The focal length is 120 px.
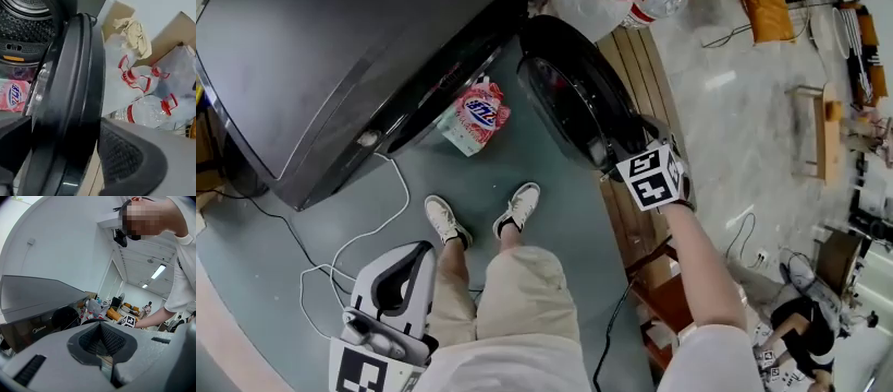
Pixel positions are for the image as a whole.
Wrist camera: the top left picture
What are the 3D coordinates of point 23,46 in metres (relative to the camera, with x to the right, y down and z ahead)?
(-0.343, -0.225, 0.431)

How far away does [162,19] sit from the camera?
2.906ft

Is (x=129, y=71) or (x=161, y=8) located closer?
(x=129, y=71)

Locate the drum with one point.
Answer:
[8,13]

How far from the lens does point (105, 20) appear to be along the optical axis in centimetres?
95.7

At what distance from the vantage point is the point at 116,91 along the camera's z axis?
2.080 ft

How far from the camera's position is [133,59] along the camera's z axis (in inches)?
32.67

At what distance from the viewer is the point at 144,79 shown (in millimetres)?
638

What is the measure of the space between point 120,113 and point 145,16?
2.860ft

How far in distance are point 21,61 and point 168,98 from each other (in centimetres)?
100.0

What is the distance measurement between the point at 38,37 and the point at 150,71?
86.6 cm

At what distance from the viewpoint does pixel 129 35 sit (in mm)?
667

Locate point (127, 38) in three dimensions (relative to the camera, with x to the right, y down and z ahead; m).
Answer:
(0.199, -0.349, 0.677)

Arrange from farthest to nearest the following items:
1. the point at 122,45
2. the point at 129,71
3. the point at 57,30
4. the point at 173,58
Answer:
the point at 173,58 > the point at 122,45 > the point at 129,71 > the point at 57,30

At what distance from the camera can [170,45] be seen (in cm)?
108.2

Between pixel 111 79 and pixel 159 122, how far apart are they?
1.792ft

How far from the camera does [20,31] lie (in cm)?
40.6

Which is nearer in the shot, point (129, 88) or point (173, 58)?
point (129, 88)
